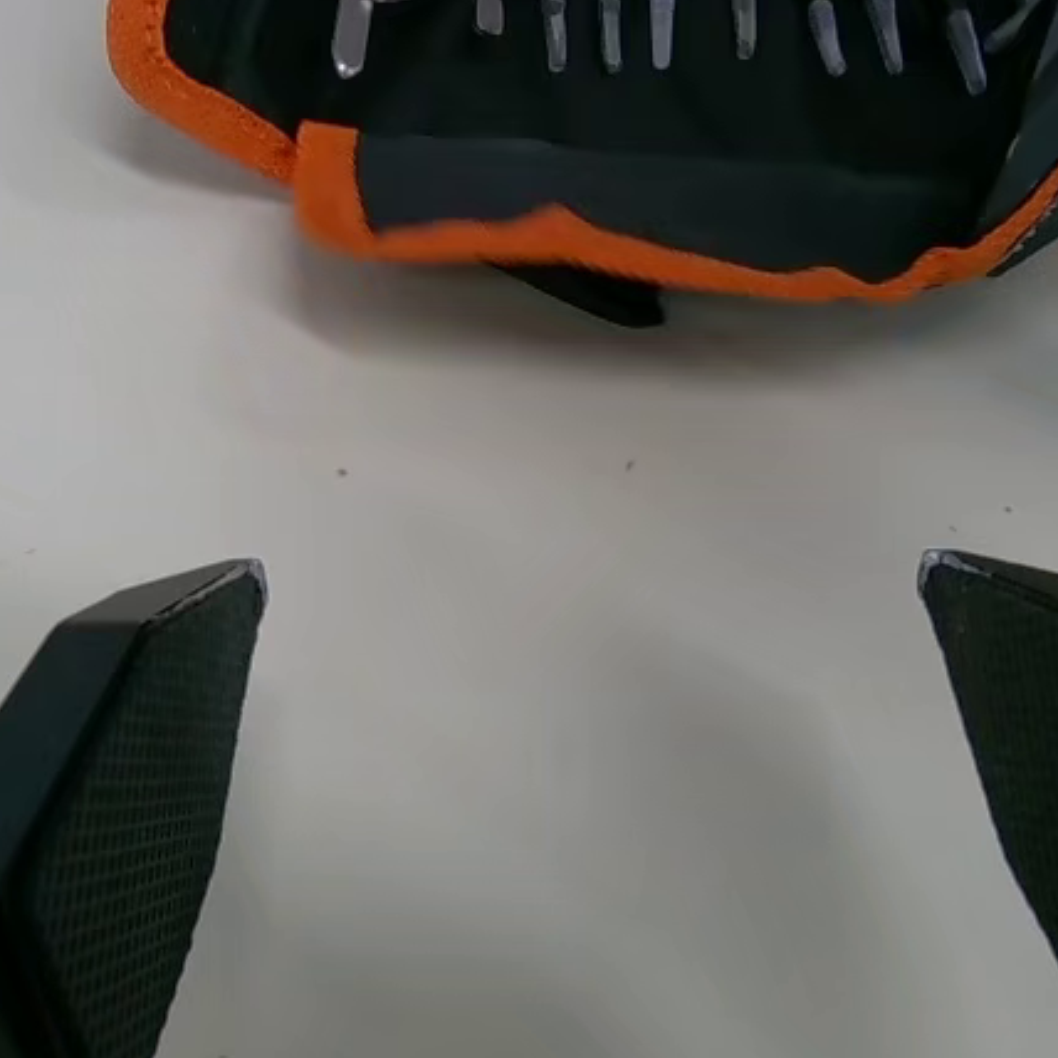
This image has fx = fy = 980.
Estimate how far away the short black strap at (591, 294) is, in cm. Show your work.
True span ≈ 2.8 cm
Endpoints: (508, 275), (662, 311)
Span in the image = √((662 - 508)² + (311 - 275)²) = 158 px
Distance = focal length · true span / span in the image = 980 · 2.8 / 158 = 17.4 cm
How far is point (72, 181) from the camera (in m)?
0.178
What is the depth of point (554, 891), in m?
0.120
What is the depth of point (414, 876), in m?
0.118
